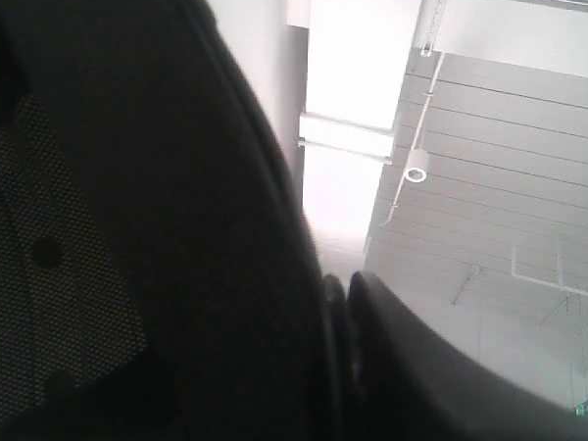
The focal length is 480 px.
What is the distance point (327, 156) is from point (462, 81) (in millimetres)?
1301

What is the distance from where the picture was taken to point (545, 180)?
13.891 ft

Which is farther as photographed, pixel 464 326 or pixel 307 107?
pixel 464 326

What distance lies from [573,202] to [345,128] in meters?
2.587

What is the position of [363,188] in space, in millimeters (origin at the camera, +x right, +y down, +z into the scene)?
(490, -226, 3405)

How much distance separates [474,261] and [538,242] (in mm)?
732

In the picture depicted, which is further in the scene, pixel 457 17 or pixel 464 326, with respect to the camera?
pixel 464 326

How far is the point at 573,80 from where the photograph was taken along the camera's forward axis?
3.436 meters

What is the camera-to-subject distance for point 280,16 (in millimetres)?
2472

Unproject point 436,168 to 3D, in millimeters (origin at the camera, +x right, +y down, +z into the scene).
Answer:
(1323, -487, 4453)

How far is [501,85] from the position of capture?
3604 millimetres

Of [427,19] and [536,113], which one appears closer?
[427,19]

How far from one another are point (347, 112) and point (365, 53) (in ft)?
1.388

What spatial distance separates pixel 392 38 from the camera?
2440mm

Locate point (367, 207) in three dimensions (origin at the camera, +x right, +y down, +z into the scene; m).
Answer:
(0.548, -0.098, 3.558)

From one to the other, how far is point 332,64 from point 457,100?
158.3cm

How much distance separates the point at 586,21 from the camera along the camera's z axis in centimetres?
221.9

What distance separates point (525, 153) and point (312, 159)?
199.1 cm

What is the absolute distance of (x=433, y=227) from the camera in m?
5.147

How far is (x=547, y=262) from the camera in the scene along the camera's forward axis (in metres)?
5.060

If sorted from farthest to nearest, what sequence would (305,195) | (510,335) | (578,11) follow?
(510,335), (305,195), (578,11)

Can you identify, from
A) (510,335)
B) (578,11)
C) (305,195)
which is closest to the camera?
(578,11)

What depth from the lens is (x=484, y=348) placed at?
19.041 ft
